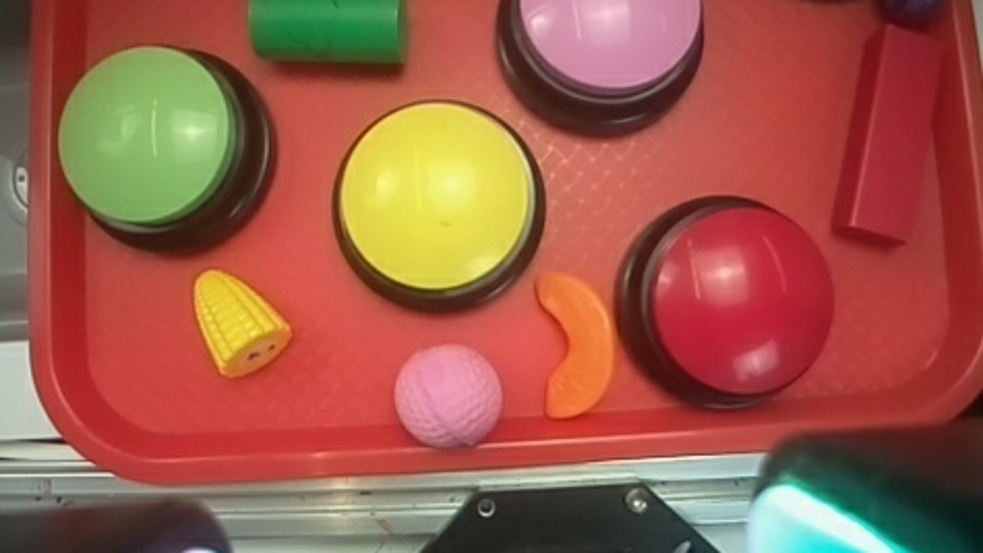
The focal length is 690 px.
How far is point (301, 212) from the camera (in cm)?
29.0
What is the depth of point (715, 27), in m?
0.297
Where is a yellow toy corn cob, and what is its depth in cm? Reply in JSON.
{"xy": [239, 319], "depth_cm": 25.8}
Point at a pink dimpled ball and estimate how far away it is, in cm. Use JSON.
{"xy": [450, 396], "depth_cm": 25.2}
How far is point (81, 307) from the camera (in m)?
0.285
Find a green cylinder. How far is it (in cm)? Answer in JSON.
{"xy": [330, 23], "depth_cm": 27.2}
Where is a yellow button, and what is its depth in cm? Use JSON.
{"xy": [437, 199], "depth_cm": 25.6}
